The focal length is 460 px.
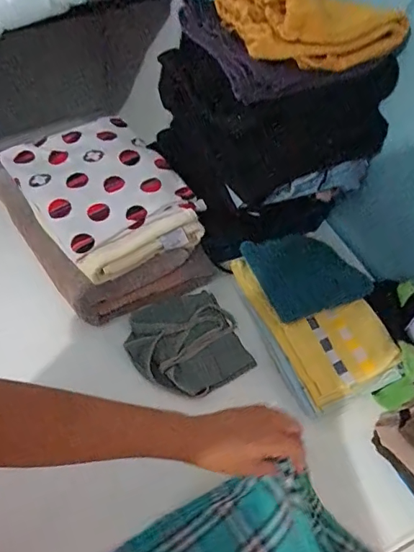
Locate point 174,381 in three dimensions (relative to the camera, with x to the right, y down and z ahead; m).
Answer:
(-0.048, 0.154, 0.649)

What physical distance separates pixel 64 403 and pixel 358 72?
0.54 meters

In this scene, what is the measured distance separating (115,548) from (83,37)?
2.590ft

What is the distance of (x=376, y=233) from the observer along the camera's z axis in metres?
0.84

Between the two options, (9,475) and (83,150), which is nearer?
(9,475)

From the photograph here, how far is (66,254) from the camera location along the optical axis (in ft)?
2.16

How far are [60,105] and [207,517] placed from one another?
89.3cm

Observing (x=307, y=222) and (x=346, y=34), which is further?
(x=307, y=222)

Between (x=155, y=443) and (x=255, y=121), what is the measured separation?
0.44m

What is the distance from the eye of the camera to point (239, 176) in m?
0.70

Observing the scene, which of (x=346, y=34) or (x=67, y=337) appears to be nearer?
(x=346, y=34)

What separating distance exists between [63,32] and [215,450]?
0.70 meters

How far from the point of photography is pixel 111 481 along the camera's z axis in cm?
54.3

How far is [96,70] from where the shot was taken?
0.98 m

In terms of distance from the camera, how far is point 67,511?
514 millimetres

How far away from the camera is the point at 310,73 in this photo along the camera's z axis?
0.62 meters

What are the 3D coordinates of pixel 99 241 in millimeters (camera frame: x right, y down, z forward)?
(-152, -42, 660)

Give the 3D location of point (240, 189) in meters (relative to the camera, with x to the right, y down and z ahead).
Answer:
(0.044, -0.117, 0.710)

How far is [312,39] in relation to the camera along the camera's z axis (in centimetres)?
59.3

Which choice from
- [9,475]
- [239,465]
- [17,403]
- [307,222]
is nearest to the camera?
[17,403]

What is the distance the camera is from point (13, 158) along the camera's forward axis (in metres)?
0.73

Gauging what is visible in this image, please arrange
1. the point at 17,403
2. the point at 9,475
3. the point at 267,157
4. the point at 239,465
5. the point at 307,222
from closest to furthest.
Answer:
the point at 17,403, the point at 239,465, the point at 9,475, the point at 267,157, the point at 307,222

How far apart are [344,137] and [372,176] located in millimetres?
137
